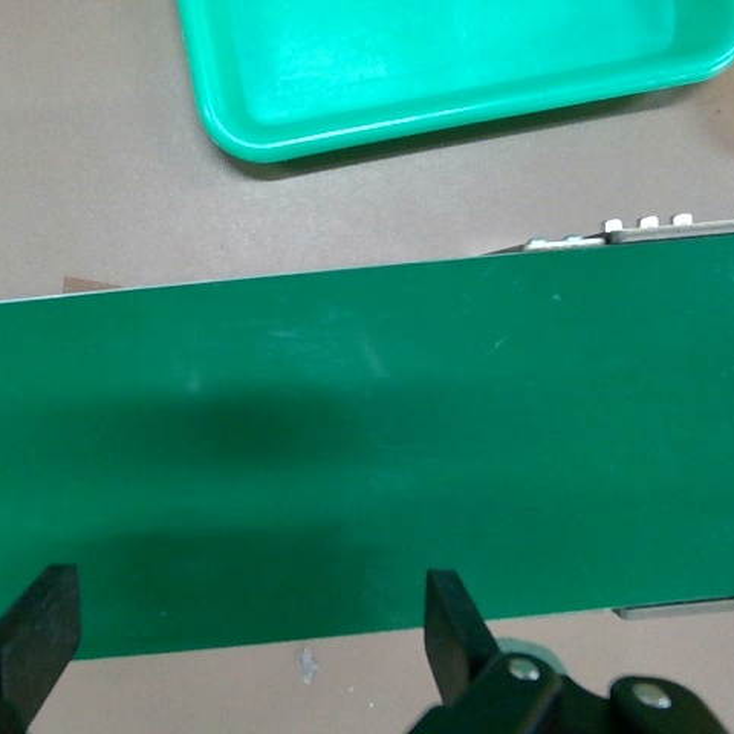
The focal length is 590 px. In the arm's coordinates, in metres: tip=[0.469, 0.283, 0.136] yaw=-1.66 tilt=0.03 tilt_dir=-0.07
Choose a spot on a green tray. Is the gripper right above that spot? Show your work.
Green tray: at (300, 77)
Spot straight below the gripper: (267, 503)
Error right in the image ≈ 0.017 m
Error up in the image ≈ 0.190 m
Image right, in the arm's axes = (cos(yaw), sin(yaw)) = (cos(-1.66), sin(-1.66)) = (-0.089, -0.996)
Image up, in the arm's axes = (-sin(yaw), cos(yaw)) = (0.996, -0.089)
Move = error right × image right + error up × image up = 0.017 × (-0.089, -0.996) + 0.190 × (0.996, -0.089) = (0.188, -0.034) m
Goal = tip + move = (0.469, 0.283) + (0.188, -0.034) = (0.657, 0.249) m
Length of the move = √(0.188² + (-0.034)²) = 0.191 m
Lined up (within 0.02 m)? 0.191 ≥ 0.02, so no
